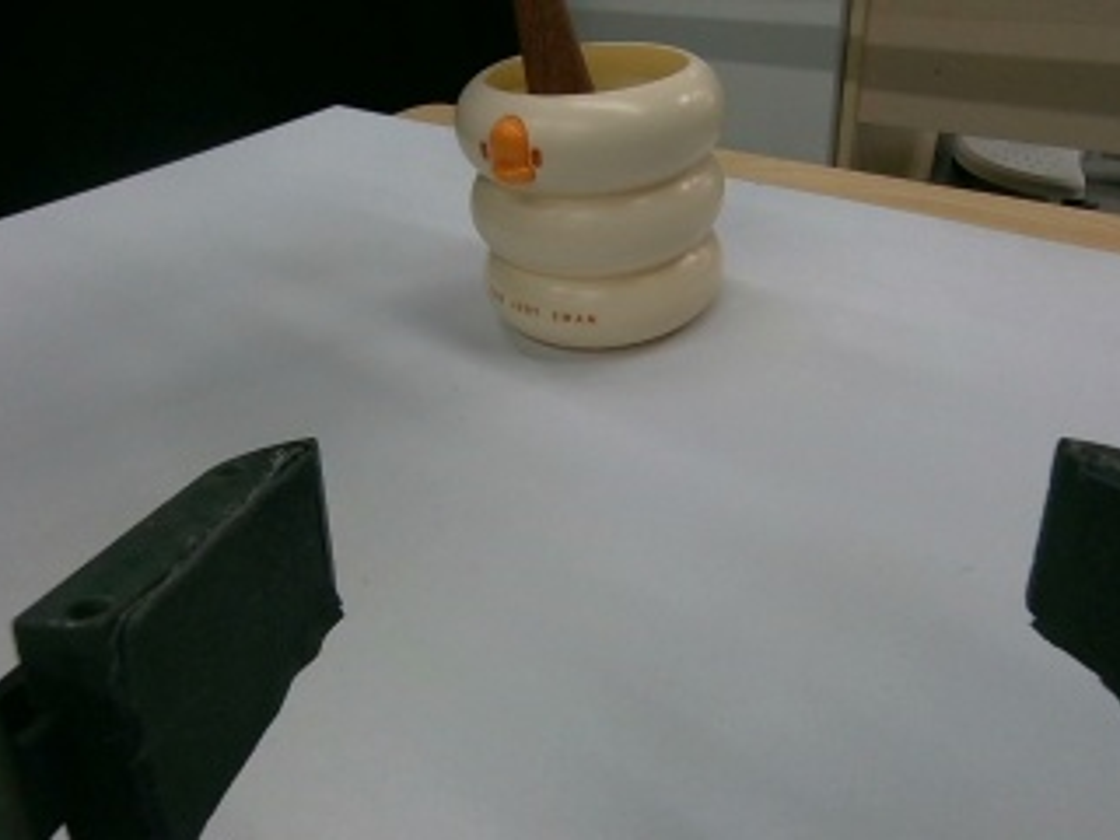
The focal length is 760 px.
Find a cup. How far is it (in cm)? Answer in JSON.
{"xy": [600, 183], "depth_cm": 26.4}
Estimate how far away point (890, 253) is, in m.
0.362
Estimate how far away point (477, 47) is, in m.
1.374
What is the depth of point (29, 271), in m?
0.423
